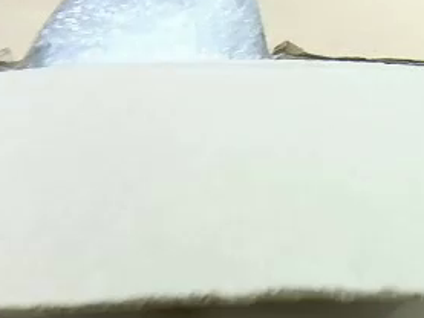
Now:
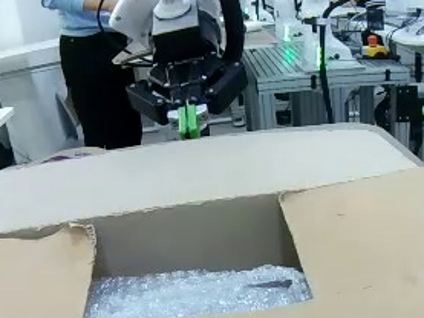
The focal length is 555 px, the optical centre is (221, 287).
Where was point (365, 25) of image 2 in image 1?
out of view
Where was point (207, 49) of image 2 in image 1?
out of view
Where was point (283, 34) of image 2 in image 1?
out of view
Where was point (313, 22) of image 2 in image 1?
out of view
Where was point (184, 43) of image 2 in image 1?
out of view
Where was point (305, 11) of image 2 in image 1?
out of view
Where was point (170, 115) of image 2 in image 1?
out of view
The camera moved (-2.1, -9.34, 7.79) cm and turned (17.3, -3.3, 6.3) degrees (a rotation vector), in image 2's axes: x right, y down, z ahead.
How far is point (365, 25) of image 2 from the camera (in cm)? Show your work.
Same point in image 1: out of view, so can't triangulate
Depth by eye ≈ 230.8 cm
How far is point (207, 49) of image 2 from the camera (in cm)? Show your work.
Same point in image 1: out of view, so can't triangulate
Depth by eye ≈ 54.8 cm
